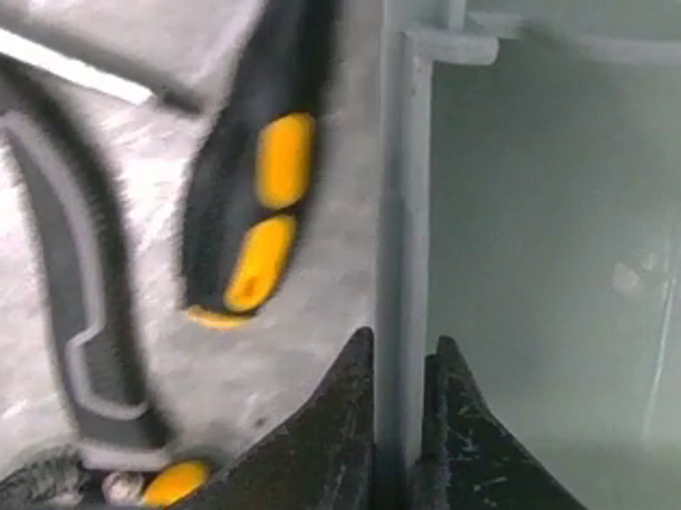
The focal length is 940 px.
depth to the spot at pixel (498, 498) (millimeters) = 82
line length the spot at pixel (158, 3) to the spot at pixel (208, 292) (millimeters) = 62
which farther the spot at pixel (42, 465) vs the spot at pixel (158, 3) = spot at pixel (42, 465)
the spot at pixel (165, 81) distance from the spot at pixel (498, 204) (millimeters) = 77
point-to-point distance the spot at pixel (498, 498)–the spot at pixel (70, 323) (millimeters) = 159
depth at the spot at pixel (70, 323) (millimeters) = 222
estimated depth of the spot at pixel (165, 81) (millimeters) = 208
distance camera to the spot at pixel (498, 204) (millimeters) = 202
